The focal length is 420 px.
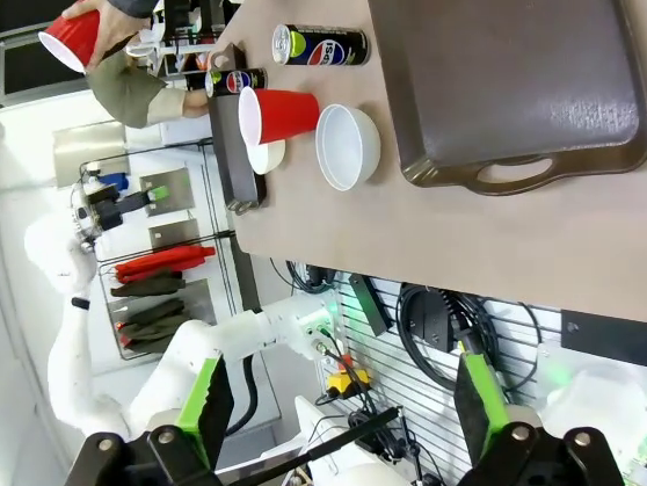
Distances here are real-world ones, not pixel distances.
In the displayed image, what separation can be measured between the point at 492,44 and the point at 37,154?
4027 millimetres

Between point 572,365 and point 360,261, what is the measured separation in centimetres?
34.9

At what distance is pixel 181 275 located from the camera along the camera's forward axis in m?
4.064

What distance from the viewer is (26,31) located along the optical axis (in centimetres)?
293.1

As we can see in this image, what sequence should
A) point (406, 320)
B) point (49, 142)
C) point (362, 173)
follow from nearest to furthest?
point (362, 173)
point (406, 320)
point (49, 142)

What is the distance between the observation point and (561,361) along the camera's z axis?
0.493 meters

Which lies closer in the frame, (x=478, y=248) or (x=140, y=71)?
(x=478, y=248)

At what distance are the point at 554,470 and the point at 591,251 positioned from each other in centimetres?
28.3

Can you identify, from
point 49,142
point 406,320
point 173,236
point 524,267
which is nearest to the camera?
point 524,267

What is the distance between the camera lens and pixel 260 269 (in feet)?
13.399

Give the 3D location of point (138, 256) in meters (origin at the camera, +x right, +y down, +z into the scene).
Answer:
(-1.800, 0.132, 3.834)

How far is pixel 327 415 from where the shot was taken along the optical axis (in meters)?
1.206

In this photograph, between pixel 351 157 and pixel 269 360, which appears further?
pixel 269 360

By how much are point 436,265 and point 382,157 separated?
15.7cm

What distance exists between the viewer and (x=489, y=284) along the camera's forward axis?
0.419m

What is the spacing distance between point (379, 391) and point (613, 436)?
659 millimetres

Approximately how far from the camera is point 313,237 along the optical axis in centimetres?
76.7

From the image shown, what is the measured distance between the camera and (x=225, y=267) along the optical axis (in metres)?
4.329

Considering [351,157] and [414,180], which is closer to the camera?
[414,180]

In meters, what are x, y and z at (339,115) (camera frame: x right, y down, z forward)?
(0.020, -0.172, 0.550)

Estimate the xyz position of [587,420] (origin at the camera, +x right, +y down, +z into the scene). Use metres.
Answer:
(0.291, 0.196, 0.372)

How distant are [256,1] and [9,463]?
314.6 centimetres

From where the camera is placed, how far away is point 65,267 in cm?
75.8
